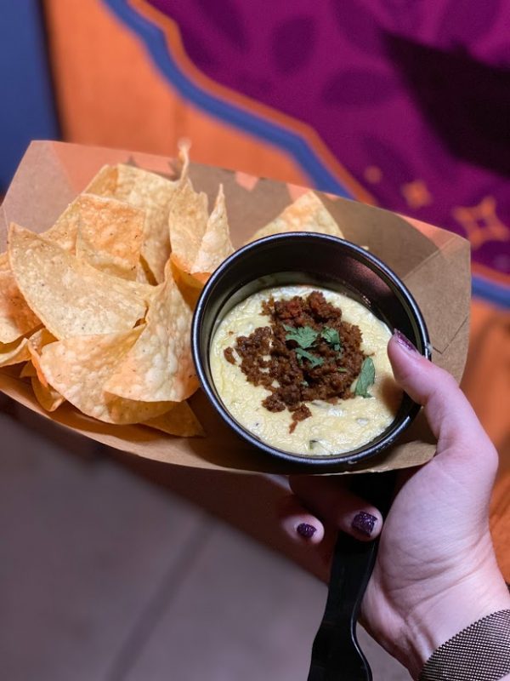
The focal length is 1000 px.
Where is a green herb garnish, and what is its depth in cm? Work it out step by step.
Location: (365, 378)
Edges: (361, 397), (371, 357)
Span in the image = sqrt((371 - 361)**2 + (397 - 357)**2) = 41 px
Physical span ~ 1.7 cm
Depth = focal length * physical span / span in the image = 1000 * 1.7 / 41 = 41.5 cm
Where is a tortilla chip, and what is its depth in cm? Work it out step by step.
Location: (71, 288)
Edges: (8, 251), (133, 326)
Span in the image = sqrt((133 - 8)**2 + (326 - 251)**2) = 146 px
Physical span ~ 6.4 cm
Depth = focal length * physical span / span in the image = 1000 * 6.4 / 146 = 43.8 cm
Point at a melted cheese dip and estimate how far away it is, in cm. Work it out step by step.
Location: (324, 416)
Edges: (212, 345), (393, 418)
Span in the image = sqrt((393 - 212)**2 + (418 - 345)**2) = 195 px
Physical span ~ 8.3 cm
Depth = focal length * physical span / span in the image = 1000 * 8.3 / 195 = 42.6 cm
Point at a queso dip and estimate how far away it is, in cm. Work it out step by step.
Location: (310, 360)
Edges: (217, 328), (395, 413)
Span in the image = sqrt((395 - 217)**2 + (413 - 328)**2) = 197 px
Physical span ~ 8.5 cm
Depth = focal length * physical span / span in the image = 1000 * 8.5 / 197 = 43.1 cm
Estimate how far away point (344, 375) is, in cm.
42.8
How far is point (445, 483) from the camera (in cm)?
41.9
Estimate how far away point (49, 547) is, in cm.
54.2
